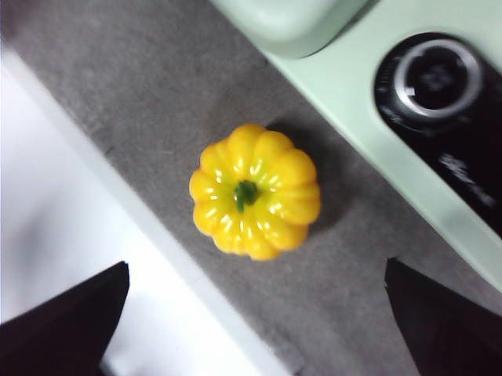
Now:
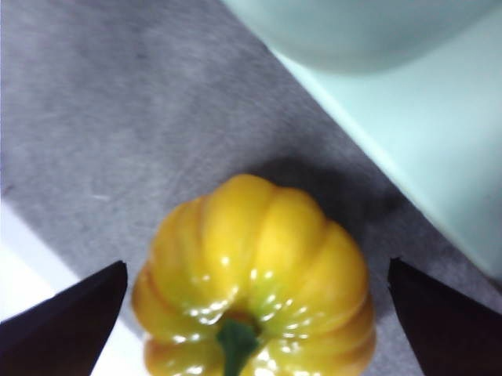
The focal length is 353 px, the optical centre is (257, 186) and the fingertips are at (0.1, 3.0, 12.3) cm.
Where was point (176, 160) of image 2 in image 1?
[213, 127]
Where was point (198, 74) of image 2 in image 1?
[228, 78]
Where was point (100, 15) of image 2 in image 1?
[176, 47]
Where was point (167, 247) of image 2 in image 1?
[210, 155]
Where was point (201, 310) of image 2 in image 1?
[226, 179]
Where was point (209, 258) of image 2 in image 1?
[230, 157]
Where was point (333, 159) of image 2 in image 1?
[303, 123]
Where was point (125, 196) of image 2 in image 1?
[182, 150]
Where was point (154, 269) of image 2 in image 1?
[203, 166]
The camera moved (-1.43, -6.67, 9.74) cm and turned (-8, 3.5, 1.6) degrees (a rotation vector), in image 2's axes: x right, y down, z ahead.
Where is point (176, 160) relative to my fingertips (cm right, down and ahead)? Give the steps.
In image 1: (213, 127)
Lens distortion: small
Without the rotation = (213, 127) rotated by (8, -3.5, -1.6) degrees = (187, 76)
Shift in y = 76 − 160 = -84 px
Pixels from centre = 76 − 186 = -110 px
Depth = (focal length × move down − pixels from centre × move ahead) / shift = (353 × (-6.67) − (-110) × 9.74) / (-84) = (-2354.51 − (-1071.4)) / (-84) = -1283.11 / (-84) = 15.3 cm
Right of the camera = (x − centre x) × depth / focal length = (176 − 257) × 15.3 / 353 = -3.5 cm
Down from the camera = (y − centre y) × depth / focal length = (160 − 186) × 15.3 / 353 = -1.1 cm
Offset = (right, down, depth) − fingertips = (-3.5, -1.1, 15.3) − (0.1, 3.0, 12.3) = (-3.6, -4.1, 3.0) cm
Would closing now pinch that exact spot? no
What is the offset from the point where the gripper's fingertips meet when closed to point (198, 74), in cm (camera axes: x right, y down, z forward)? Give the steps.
In image 1: (228, 78)
Lens distortion: small
Without the rotation = (228, 78) rotated by (8, -3.5, -1.6) degrees = (200, 21)
Shift in y = 21 − 74 = -53 px
Pixels from centre = 21 − 186 = -165 px
Depth = (focal length × move down − pixels from centre × move ahead) / shift = (353 × (-6.67) − (-165) × 9.74) / (-53) = (-2354.51 − (-1607.1)) / (-53) = -747.41 / (-53) = 14.1 cm
Right of the camera = (x − centre x) × depth / focal length = (198 − 257) × 14.1 / 353 = -2.4 cm
Down from the camera = (y − centre y) × depth / focal length = (74 − 186) × 14.1 / 353 = -4.5 cm
Offset = (right, down, depth) − fingertips = (-2.4, -4.5, 14.1) − (0.1, 3.0, 12.3) = (-2.5, -7.5, 1.8) cm
Would closing now pinch that exact spot? no
